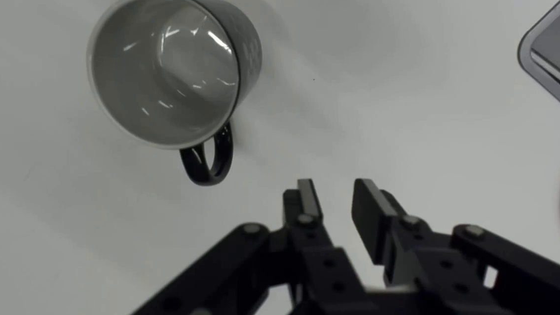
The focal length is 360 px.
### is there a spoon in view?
No

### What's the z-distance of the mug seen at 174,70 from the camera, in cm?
27.9

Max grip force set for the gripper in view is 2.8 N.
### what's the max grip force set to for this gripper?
The gripper's max grip force is set to 2.8 N.

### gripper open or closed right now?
Open

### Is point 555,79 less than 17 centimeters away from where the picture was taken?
no

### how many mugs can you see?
There is one mug in view.

